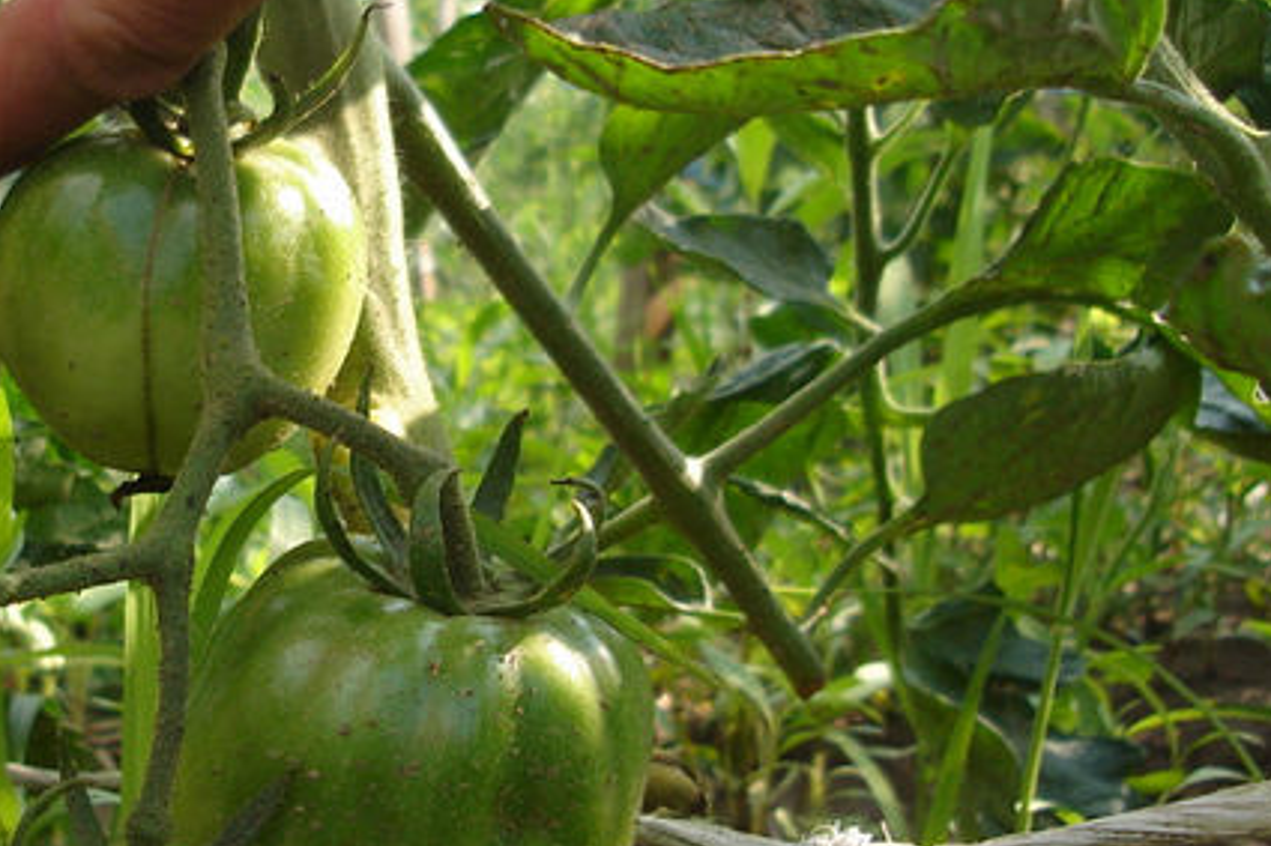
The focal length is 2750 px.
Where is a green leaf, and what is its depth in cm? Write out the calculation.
Position in the image: (871, 31)
Endpoints: (536, 61), (1164, 1)
Span in pixels = sqrt((1164 - 536)^2 + (61 - 1)^2) = 631 px
Real span: about 8.7 cm
Distance from the camera = focal length * real span / span in pixels = 2750 * 8.7 / 631 = 37.9 cm
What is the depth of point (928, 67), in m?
0.373
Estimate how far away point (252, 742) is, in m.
0.395
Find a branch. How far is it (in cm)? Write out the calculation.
Position in the image: (620, 417)
Endpoints: (417, 147), (817, 686)
Span in pixels = sqrt((817 - 417)^2 + (686 - 147)^2) = 671 px
Real span: about 13.1 cm
Distance from the camera = focal length * real span / span in pixels = 2750 * 13.1 / 671 = 53.7 cm
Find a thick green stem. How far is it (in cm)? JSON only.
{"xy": [192, 479], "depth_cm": 37.7}
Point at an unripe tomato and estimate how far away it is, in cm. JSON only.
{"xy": [414, 796], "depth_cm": 38.4}
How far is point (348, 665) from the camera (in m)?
0.391
